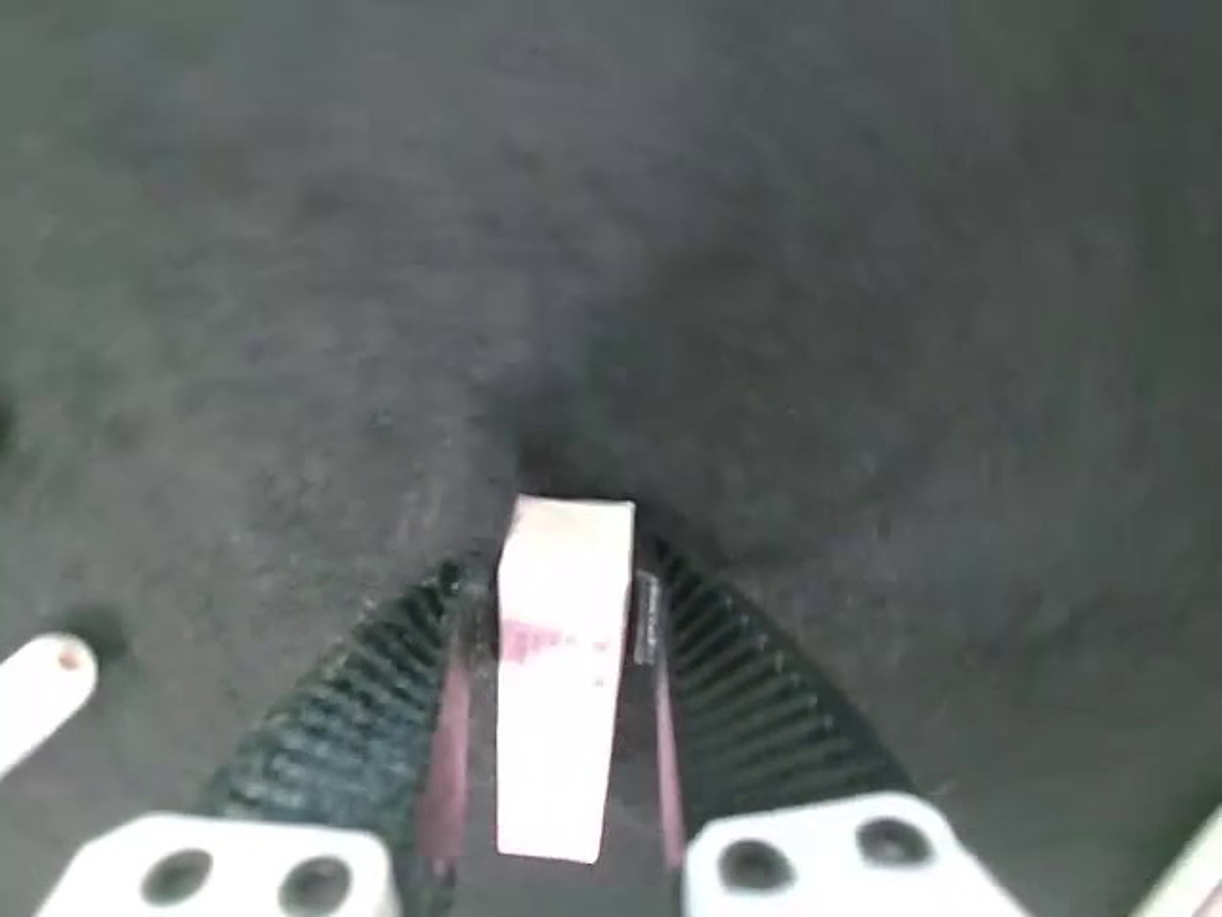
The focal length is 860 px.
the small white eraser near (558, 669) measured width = 0.7 in
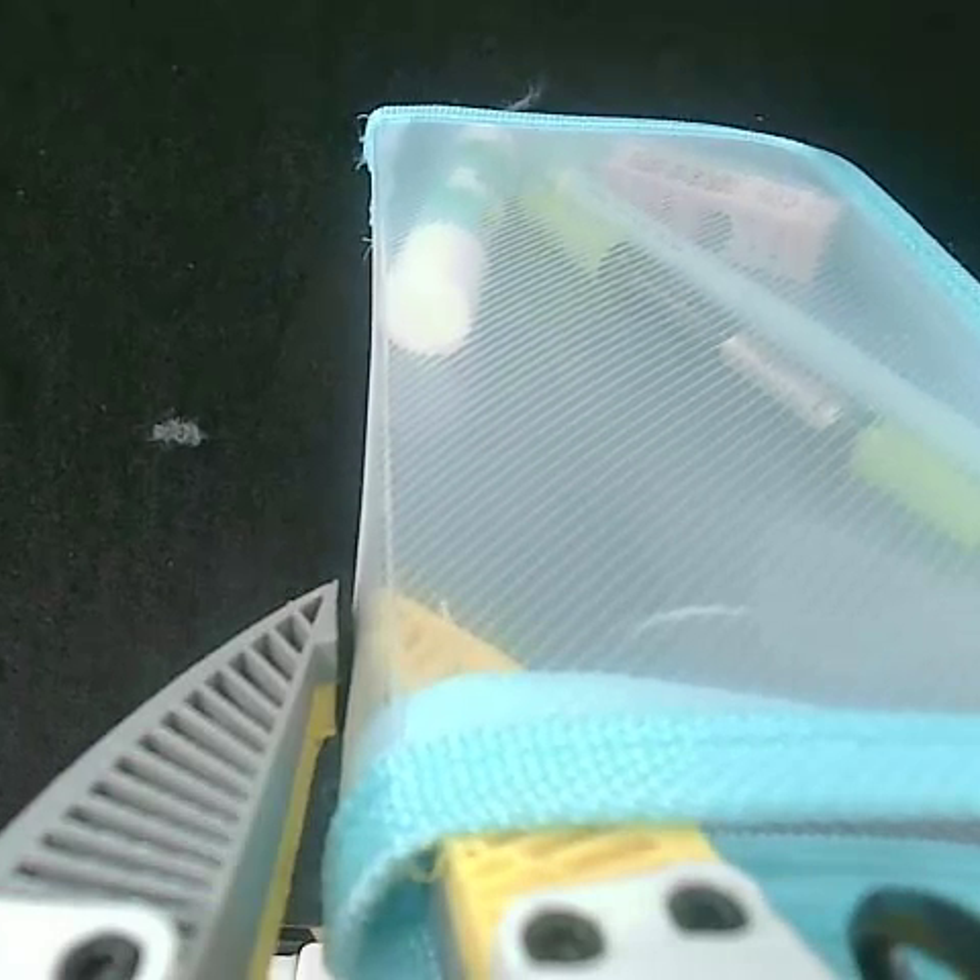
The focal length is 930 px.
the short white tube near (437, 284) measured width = 0.9 in
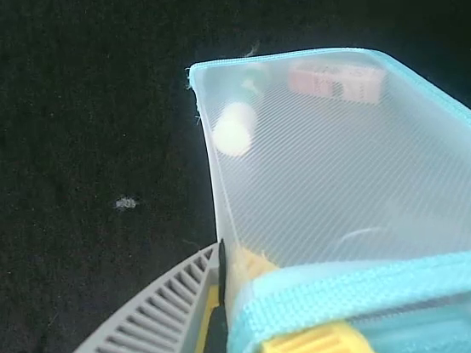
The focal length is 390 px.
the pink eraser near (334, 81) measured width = 0.8 in
